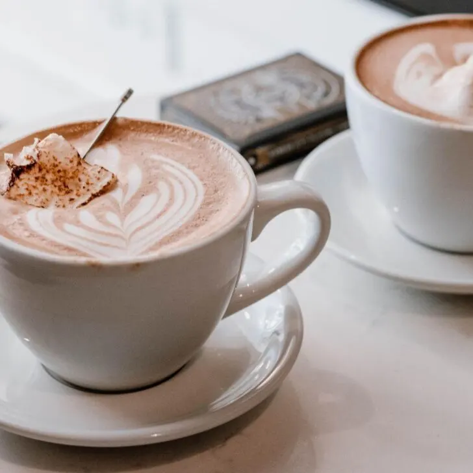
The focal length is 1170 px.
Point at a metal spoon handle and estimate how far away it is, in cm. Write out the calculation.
Location: (108, 120)
Endpoints: (82, 158), (131, 88)
Size in pixels = √((131 - 82)² + (158 - 88)²) = 85 px
True size ≈ 3.3 cm
Depth = focal length · true size / size in pixels = 1170 · 3.3 / 85 = 45.4 cm
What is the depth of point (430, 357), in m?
0.44
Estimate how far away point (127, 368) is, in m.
0.39
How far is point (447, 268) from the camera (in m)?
0.48
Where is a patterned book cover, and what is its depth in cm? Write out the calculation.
Location: (267, 109)
Endpoints: (162, 115), (344, 104)
Size in pixels = √((344 - 162)² + (115 - 104)²) = 182 px
True size ≈ 9.0 cm
Depth = focal length · true size / size in pixels = 1170 · 9.0 / 182 = 57.9 cm
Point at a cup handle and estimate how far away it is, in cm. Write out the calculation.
Location: (295, 250)
Endpoints: (225, 316), (308, 185)
Size in pixels = √((308 - 225)² + (316 - 185)²) = 155 px
True size ≈ 5.6 cm
Depth = focal length · true size / size in pixels = 1170 · 5.6 / 155 = 42.3 cm
